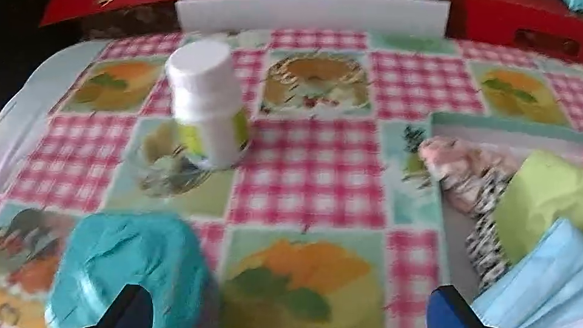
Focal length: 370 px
To move the view from the blue face mask at (553, 301) over to the white bottle at (209, 111), should the frame pan left or right?
Left.
Pushing the white bottle at (209, 111) over toward the blue face mask at (553, 301): right or left, camera view?
Right.
If the camera faces along -z, as in OpenGL, which would have the larger z coordinate, the white bottle at (209, 111) or the blue face mask at (553, 301)?
The blue face mask.
If you set aside whichever of the white bottle at (209, 111) and the blue face mask at (553, 301) is farther from the camera, is the blue face mask at (553, 301) what remains?
Yes.
